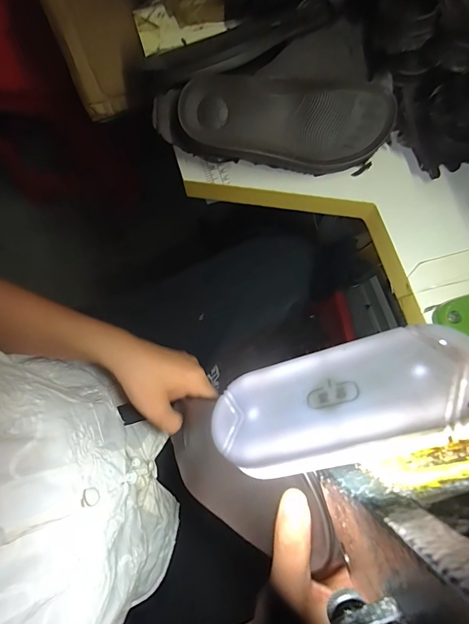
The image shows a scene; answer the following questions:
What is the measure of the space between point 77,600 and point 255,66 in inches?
20.32

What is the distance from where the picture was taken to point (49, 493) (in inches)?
8.95

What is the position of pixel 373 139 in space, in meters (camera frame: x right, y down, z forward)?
(0.155, -0.194, 0.401)

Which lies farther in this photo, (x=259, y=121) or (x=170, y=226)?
(x=170, y=226)

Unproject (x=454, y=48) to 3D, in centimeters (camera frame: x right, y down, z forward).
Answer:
(23.6, -28.3, 38.4)

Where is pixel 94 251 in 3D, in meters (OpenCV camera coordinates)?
(-0.556, -0.239, 1.423)

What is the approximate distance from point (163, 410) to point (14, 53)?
0.85 m

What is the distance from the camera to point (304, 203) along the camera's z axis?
432 millimetres

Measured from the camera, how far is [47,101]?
0.86 metres

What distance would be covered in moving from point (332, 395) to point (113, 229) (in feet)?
4.58

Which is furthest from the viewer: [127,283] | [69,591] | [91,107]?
[127,283]

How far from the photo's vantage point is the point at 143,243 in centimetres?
143.5

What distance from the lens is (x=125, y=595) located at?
0.28m

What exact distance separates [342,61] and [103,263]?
4.120 feet

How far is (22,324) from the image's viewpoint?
1.140ft

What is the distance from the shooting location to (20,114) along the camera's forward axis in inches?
35.58

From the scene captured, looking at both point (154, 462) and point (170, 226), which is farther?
point (170, 226)

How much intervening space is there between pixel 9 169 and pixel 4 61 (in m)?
0.40

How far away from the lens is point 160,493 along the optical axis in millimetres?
412

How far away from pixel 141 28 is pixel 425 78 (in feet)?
1.20

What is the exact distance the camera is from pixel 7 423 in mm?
221

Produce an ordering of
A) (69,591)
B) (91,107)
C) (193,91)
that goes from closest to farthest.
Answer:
(69,591), (193,91), (91,107)

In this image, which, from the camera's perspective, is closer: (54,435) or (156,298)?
(54,435)
